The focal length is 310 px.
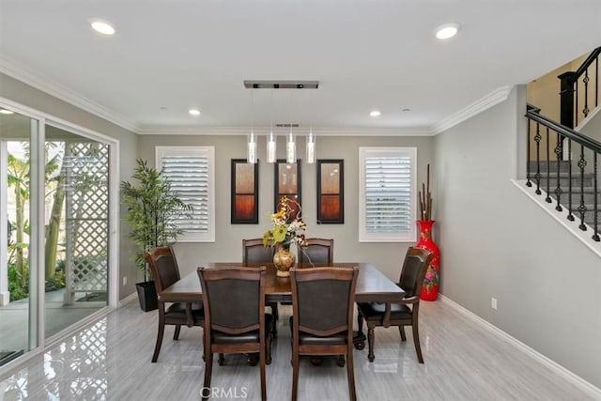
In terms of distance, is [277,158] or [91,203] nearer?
[91,203]

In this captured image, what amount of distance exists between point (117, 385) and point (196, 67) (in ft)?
8.86

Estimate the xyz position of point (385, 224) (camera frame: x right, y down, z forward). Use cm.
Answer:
(137, 39, 500)

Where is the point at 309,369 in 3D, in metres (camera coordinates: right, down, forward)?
(0.08, 1.45, 2.65)

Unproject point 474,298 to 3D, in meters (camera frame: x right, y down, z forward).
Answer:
(2.15, 1.20, 3.82)

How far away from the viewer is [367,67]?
8.85 ft

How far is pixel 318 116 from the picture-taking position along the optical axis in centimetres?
429

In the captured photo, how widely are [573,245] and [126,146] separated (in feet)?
17.5

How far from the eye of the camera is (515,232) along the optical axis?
3150 millimetres

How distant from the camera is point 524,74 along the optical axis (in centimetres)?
288

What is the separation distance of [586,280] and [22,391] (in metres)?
4.44

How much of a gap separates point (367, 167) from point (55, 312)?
4437 millimetres

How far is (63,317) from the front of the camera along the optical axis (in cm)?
346

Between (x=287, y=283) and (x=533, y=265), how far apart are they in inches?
91.4

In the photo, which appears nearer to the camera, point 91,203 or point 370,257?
point 91,203

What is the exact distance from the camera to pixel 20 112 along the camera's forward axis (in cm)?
279

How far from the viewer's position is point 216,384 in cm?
245

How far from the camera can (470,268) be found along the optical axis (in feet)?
12.9

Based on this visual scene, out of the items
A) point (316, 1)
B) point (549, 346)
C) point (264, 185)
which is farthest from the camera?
point (264, 185)

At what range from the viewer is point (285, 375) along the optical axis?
2576 mm

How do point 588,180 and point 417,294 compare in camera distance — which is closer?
point 417,294

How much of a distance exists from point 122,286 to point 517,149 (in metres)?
5.21

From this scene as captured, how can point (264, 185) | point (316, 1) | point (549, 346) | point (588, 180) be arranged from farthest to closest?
point (264, 185) > point (588, 180) > point (549, 346) > point (316, 1)
